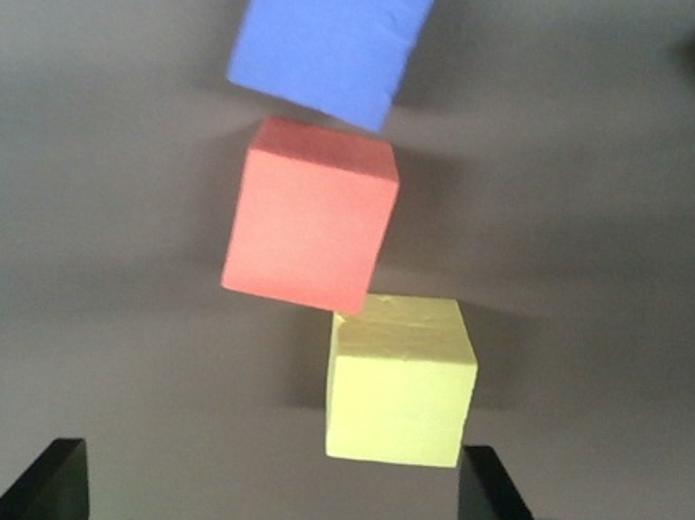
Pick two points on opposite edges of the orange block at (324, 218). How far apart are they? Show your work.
Physical size ≈ 6.0 cm
Opposite edges: (237, 200), (386, 231)
Size in pixels = √((386 - 237)² + (231 - 200)²) = 152 px
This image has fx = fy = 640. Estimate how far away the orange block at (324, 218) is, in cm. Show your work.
Depth = focal length · physical size / size in pixels = 640 · 6.0 / 152 = 25.3 cm
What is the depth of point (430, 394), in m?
0.279
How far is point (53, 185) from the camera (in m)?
0.312
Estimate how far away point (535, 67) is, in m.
0.277
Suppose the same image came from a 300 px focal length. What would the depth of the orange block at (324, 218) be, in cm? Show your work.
Depth = focal length · physical size / size in pixels = 300 · 6.0 / 152 = 11.8 cm
